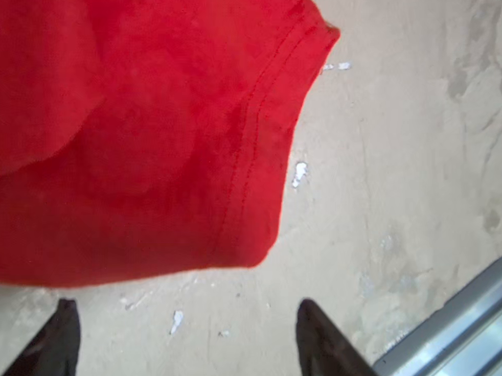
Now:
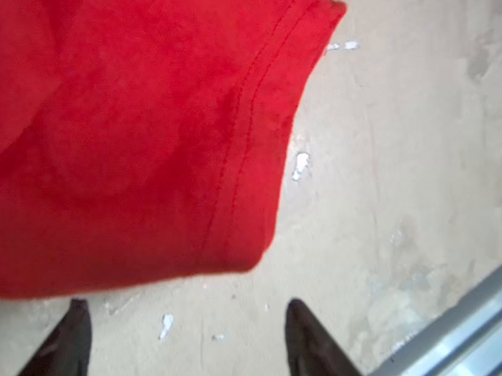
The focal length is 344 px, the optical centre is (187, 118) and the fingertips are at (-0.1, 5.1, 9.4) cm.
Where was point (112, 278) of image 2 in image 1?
[135, 272]
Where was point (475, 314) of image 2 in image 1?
[461, 316]
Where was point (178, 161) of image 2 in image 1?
[194, 166]
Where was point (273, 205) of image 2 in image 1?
[277, 208]
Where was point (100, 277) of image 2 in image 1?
[125, 270]
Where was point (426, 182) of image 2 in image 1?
[412, 191]
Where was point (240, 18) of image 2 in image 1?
[247, 41]
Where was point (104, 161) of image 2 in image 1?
[131, 164]
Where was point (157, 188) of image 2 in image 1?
[176, 190]
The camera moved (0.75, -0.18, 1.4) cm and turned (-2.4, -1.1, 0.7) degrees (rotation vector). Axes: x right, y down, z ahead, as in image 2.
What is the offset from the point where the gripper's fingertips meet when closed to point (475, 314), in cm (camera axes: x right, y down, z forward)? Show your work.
In image 1: (461, 316)
Lens distortion: small
With the camera's turn undone = (461, 316) rotated by (2.4, 1.1, -0.7) degrees = (468, 297)
Disparity in y = 297 - 314 = -17 px
Pixels from centre = 297 - 118 = 179 px
Depth = (focal length * move down - pixels from centre * move ahead) / disparity = (344 * (-0.18) - 179 * 1.4) / (-17) = (-61.92 - 250.6) / (-17) = -312.52 / (-17) = 18.4 cm
Right of the camera ~ 15.5 cm
Down from the camera ~ 9.8 cm
Offset = (right, down, depth) - fingertips = (15.5, 9.8, 18.4) - (-0.1, 5.1, 9.4) = (15.6, 4.7, 9.0) cm
Between the fingers? no
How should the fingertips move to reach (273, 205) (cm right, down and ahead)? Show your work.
In image 1: (277, 208)
Lens distortion: small
With the camera's turn undone = (277, 208) rotated by (2.4, 1.1, -0.7) degrees = (284, 192)
Disparity in y = 192 - 205 = -13 px
Pixels from centre = 192 - 118 = 74 px
Depth = (focal length * move down - pixels from centre * move ahead) / disparity = (344 * (-0.18) - 74 * 1.4) / (-13) = (-61.92 - 103.6) / (-13) = -165.52 / (-13) = 12.7 cm
Right of the camera ~ 3.2 cm
Down from the camera ~ 3.0 cm
Offset = (right, down, depth) - fingertips = (3.2, 3.0, 12.7) - (-0.1, 5.1, 9.4) = (3.3, -2.1, 3.3) cm
Between the fingers? no
